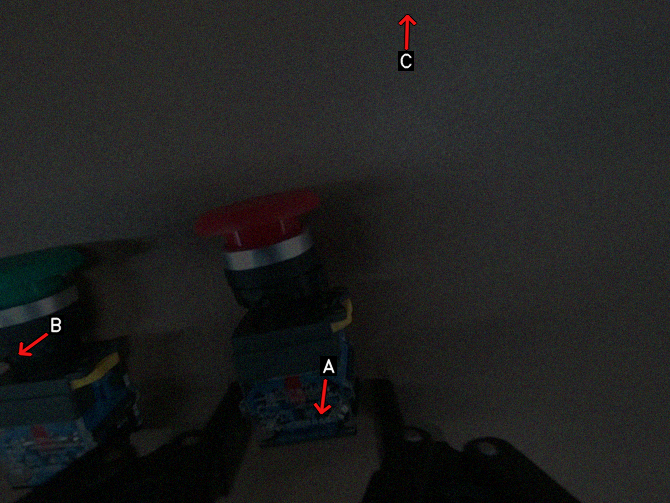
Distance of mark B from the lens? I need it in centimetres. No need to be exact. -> 13 cm
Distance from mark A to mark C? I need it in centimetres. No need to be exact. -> 13 cm
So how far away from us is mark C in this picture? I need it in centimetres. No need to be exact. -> 13 cm
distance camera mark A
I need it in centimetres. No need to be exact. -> 13 cm
